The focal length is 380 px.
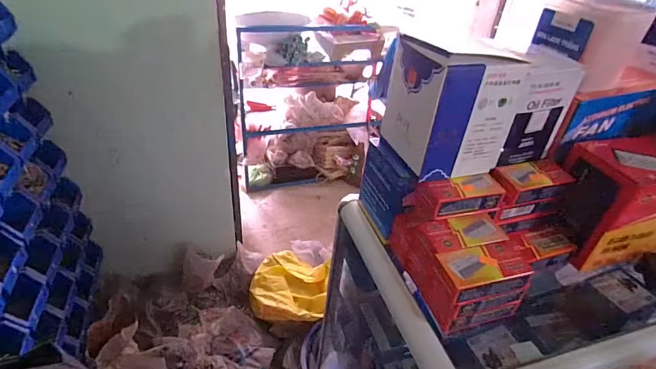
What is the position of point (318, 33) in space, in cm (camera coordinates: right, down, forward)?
(-5.5, -90.1, 229.3)

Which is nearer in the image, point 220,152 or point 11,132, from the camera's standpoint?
point 11,132

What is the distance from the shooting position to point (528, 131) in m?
0.554

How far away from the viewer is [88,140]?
1.694 m

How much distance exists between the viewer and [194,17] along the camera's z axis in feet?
5.202

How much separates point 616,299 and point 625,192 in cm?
26.2

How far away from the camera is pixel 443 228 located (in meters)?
0.506

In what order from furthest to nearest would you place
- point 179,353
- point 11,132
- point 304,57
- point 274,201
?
point 274,201 > point 304,57 > point 179,353 > point 11,132

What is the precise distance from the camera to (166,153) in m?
1.805

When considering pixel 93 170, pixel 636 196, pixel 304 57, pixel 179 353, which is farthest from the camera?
pixel 304 57

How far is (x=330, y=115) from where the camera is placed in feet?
9.339

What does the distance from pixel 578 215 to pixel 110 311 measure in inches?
57.47

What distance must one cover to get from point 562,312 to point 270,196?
208.5cm

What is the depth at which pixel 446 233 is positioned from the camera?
49.9cm

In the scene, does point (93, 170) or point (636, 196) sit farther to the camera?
point (93, 170)

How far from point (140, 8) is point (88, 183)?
31.28 inches

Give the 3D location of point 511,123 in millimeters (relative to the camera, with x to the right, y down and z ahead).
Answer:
(250, -83, 523)

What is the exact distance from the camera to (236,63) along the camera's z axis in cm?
215.1

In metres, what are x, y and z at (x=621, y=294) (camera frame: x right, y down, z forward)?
(0.516, 0.193, 0.677)

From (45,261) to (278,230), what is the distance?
1377 mm

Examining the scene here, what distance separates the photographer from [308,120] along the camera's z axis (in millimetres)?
2846

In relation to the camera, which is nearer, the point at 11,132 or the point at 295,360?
the point at 11,132

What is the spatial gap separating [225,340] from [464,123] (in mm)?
1416
